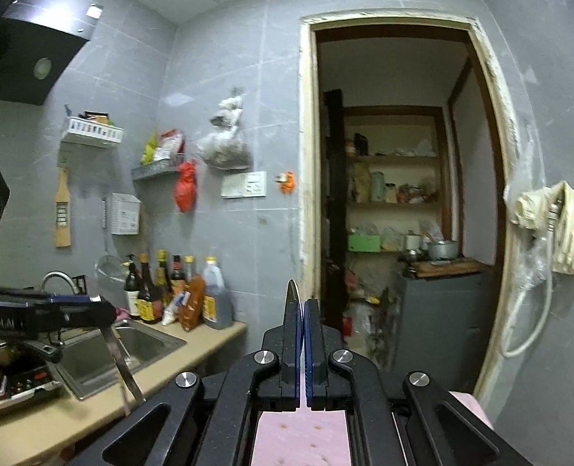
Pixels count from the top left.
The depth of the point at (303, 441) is 326 mm.
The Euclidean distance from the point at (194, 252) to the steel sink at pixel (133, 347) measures 453 mm.
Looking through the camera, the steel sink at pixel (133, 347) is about 720 mm away.
